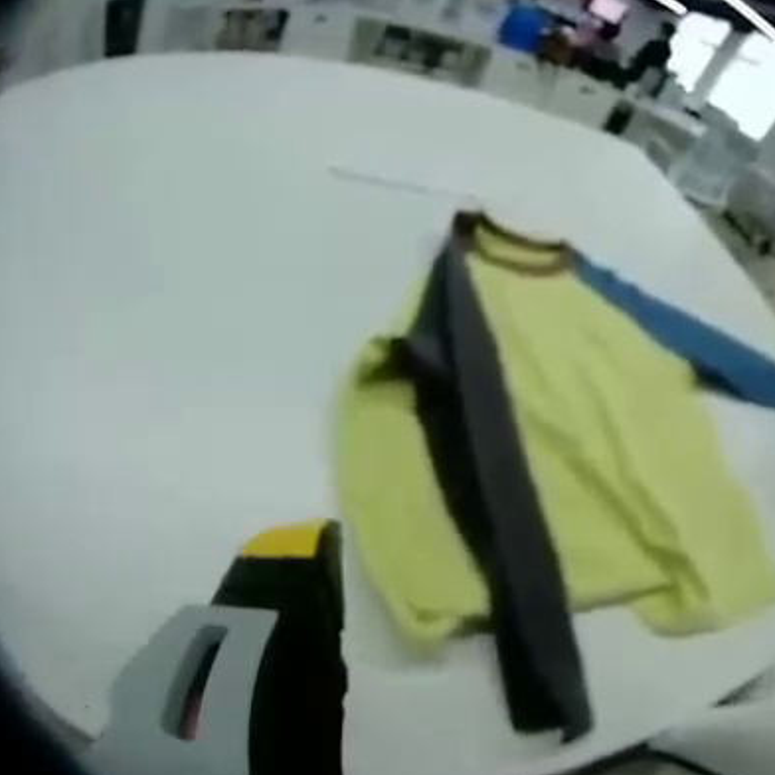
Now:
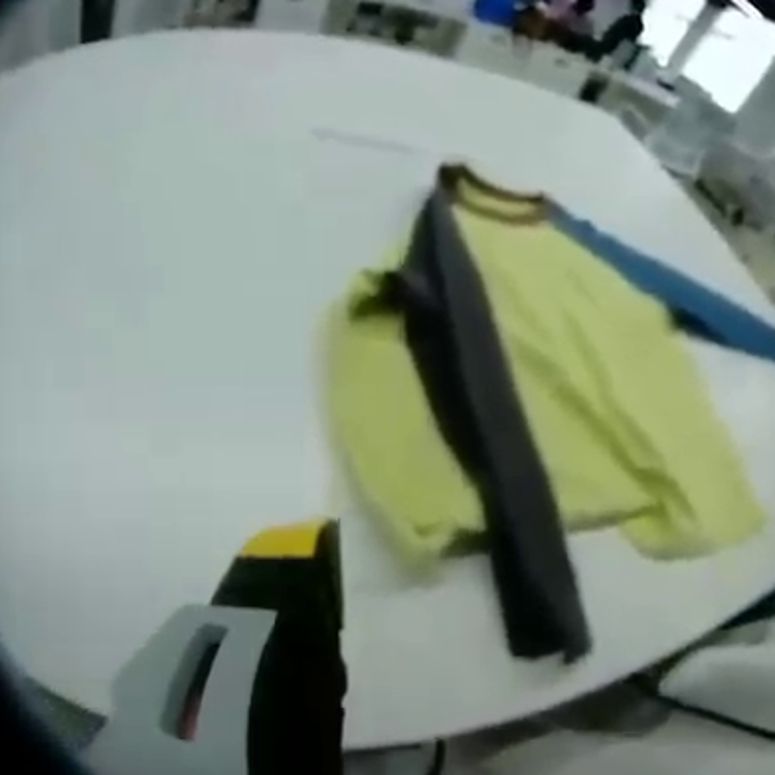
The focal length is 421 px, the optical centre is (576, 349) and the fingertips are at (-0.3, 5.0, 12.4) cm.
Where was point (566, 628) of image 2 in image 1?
[568, 705]
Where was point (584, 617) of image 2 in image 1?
[587, 696]
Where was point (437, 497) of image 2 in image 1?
[443, 580]
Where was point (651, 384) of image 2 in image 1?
[669, 451]
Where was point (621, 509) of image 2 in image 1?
[633, 587]
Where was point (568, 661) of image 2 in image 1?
[569, 739]
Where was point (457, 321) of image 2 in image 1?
[467, 387]
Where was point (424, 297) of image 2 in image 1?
[434, 366]
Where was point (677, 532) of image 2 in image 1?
[689, 609]
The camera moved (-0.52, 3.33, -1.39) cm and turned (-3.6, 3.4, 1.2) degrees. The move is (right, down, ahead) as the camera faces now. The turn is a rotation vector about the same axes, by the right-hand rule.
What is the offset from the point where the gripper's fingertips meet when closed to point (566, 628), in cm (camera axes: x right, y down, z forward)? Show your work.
In image 1: (568, 705)
Lens distortion: too large to triangulate
Depth ≈ 18.0 cm
Right of the camera ≈ -0.5 cm
Down from the camera ≈ 14.3 cm
From the fingertips = (right, down, depth) - fingertips = (-0.5, 14.3, 18.0) - (-0.3, 5.0, 12.4) = (-0.2, 9.3, 5.6) cm
Is that point where the fingertips would close? no
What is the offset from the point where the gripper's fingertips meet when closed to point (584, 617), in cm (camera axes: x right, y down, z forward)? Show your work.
In image 1: (587, 696)
Lens distortion: too large to triangulate
Depth ≈ 19.6 cm
Right of the camera ≈ 0.4 cm
Down from the camera ≈ 14.7 cm
From the fingertips = (right, down, depth) - fingertips = (0.4, 14.7, 19.6) - (-0.3, 5.0, 12.4) = (0.7, 9.7, 7.2) cm
Is that point where the fingertips would close? no
